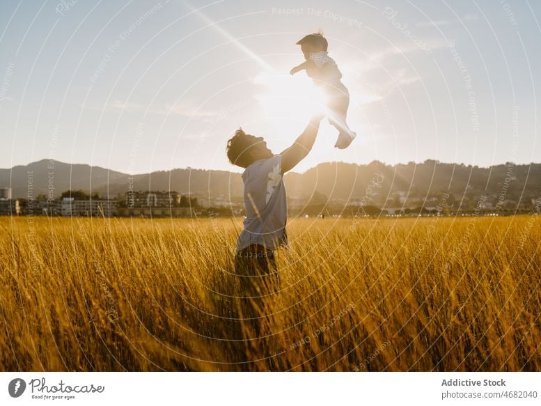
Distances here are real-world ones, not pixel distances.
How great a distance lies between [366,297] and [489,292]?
3.74 ft

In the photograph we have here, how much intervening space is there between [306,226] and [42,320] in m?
7.89

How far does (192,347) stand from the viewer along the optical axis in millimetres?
2707

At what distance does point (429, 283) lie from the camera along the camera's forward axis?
3512 mm

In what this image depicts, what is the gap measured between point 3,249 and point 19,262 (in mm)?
679

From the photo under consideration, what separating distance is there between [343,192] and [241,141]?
367 cm

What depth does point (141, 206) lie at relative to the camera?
8.51 m

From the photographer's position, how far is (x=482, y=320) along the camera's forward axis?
289 cm

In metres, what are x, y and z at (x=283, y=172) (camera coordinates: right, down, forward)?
(0.12, -0.28, 3.19)

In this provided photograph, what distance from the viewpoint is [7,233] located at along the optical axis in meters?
5.93

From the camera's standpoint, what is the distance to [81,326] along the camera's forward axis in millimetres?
2859

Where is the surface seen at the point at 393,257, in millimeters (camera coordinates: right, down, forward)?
(1416, 627, 4080)

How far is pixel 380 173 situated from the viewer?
456 centimetres

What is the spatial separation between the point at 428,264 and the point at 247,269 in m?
2.00

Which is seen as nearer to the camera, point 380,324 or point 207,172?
point 380,324

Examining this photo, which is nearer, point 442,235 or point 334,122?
point 334,122

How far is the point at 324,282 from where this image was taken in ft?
11.0

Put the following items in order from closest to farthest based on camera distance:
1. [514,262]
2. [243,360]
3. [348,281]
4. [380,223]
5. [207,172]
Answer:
[243,360] → [348,281] → [514,262] → [207,172] → [380,223]

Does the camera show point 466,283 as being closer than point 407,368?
No

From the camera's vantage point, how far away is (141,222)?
1082 centimetres

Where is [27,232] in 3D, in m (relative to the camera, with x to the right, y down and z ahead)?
(-4.51, 0.56, 6.61)

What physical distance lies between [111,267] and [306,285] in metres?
2.18

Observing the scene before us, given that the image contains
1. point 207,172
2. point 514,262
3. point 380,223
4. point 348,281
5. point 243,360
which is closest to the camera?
point 243,360
